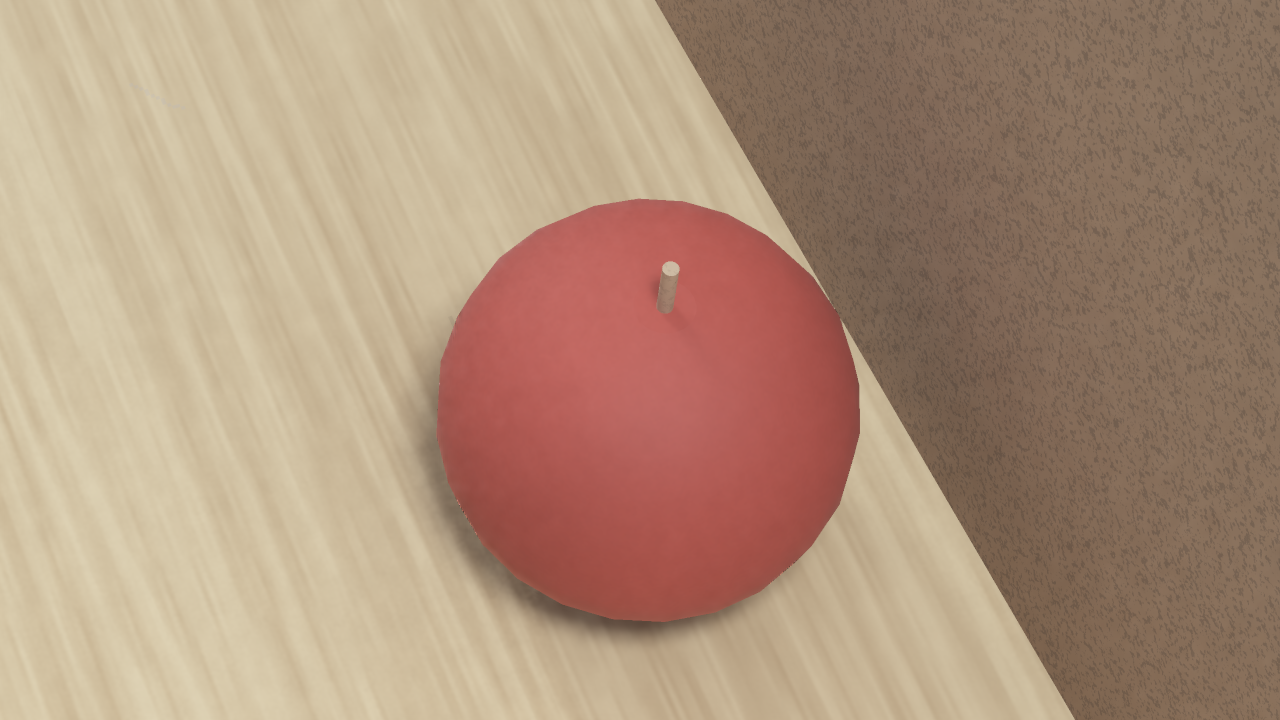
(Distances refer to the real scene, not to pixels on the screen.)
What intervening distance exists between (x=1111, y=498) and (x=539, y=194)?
130mm

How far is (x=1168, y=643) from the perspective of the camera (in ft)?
1.757

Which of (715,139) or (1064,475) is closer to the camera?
(1064,475)

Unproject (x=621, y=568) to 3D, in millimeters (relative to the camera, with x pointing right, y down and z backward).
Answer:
(-3, 31, -545)

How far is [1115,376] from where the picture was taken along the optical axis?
0.521 meters

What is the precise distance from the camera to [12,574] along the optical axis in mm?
578

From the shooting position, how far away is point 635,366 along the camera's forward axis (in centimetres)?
53.8

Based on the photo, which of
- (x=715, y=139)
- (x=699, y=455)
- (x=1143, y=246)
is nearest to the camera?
(x=1143, y=246)

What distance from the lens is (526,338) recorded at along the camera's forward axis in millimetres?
544

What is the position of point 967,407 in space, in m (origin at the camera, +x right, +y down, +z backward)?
(0.051, 0.007, -0.576)

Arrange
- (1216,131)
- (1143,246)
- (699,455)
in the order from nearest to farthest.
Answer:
(1216,131) < (1143,246) < (699,455)

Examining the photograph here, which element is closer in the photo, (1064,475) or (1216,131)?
(1216,131)

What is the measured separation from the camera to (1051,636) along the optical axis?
576 mm

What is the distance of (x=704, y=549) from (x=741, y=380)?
26 mm

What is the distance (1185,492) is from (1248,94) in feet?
0.250

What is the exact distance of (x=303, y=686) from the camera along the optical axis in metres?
0.572

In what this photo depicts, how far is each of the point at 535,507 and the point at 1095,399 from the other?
8.3 centimetres

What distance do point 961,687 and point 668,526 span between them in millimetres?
67

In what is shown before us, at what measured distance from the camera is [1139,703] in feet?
1.815

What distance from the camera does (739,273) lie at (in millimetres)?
549

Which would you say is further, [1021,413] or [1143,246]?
[1021,413]

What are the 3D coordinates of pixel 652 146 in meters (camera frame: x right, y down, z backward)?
(0.002, -0.036, -0.630)

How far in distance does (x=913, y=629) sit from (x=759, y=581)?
3.9cm
